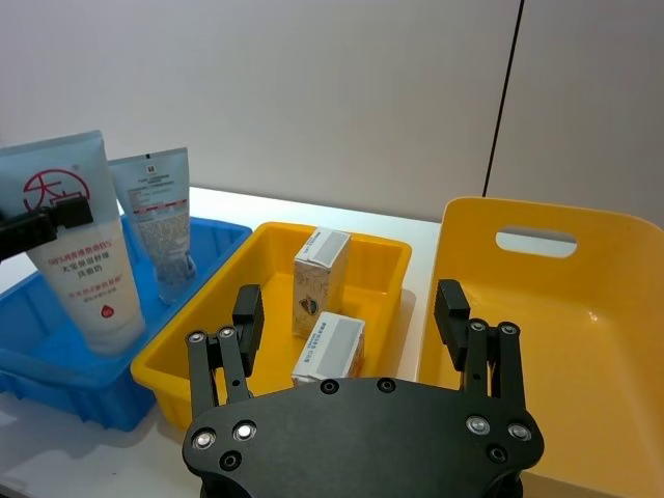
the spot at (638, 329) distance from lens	13.8 in
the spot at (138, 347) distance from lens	12.5 in
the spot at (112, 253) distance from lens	12.1 in
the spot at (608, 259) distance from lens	15.2 in
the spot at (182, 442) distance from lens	12.7 in
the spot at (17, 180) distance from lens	9.8 in
